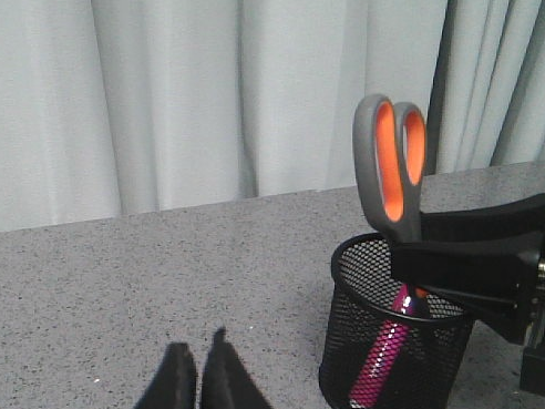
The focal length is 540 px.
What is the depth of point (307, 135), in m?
0.582
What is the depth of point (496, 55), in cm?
62.6
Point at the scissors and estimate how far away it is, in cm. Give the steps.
Pixel: (388, 131)
Edges: (389, 100), (389, 241)
Span in the image = 241 − 100 = 141 px
Real span ≈ 7.2 cm
Depth = focal length × real span ÷ span in the image = 540 × 7.2 ÷ 141 = 27.6 cm
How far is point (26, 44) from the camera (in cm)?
45.2
